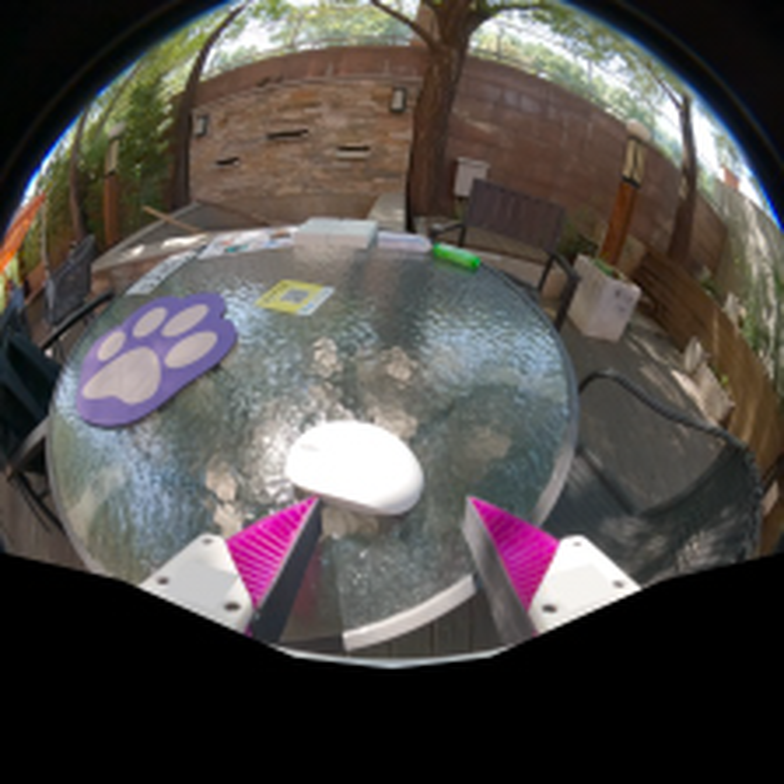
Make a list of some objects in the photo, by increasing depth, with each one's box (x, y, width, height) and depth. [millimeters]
white computer mouse: [284, 420, 140, 94]; 201 mm
yellow card: [256, 280, 76, 35]; 389 mm
green marker: [430, 245, 50, 25]; 536 mm
white box: [294, 217, 84, 31]; 540 mm
black patio chair: [430, 178, 151, 151]; 1194 mm
white box: [567, 256, 73, 87]; 1759 mm
white box: [455, 158, 35, 38]; 2466 mm

